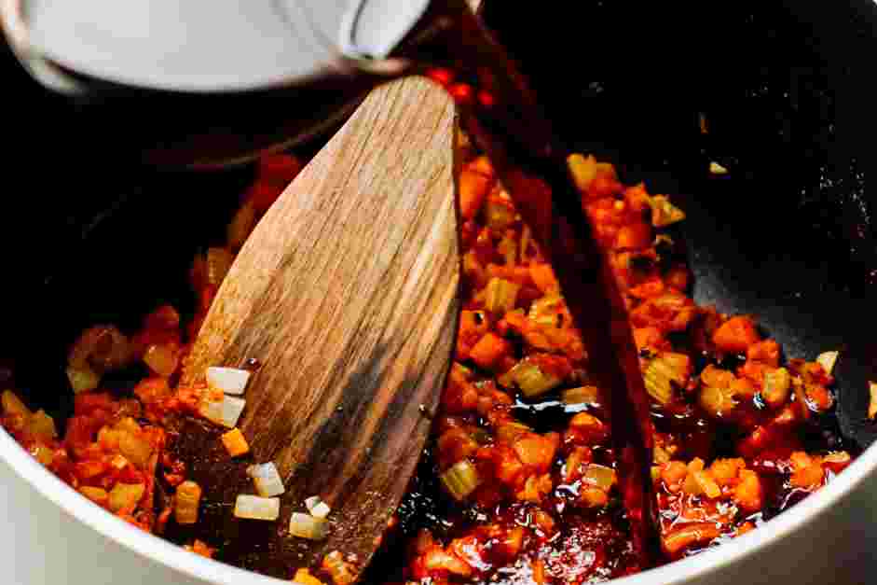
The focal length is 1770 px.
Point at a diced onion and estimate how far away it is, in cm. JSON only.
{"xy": [530, 379], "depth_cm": 34.5}
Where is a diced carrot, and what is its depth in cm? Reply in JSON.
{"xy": [472, 192], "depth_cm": 37.0}
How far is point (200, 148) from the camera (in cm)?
23.8
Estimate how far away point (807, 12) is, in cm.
32.2
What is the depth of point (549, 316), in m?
0.353
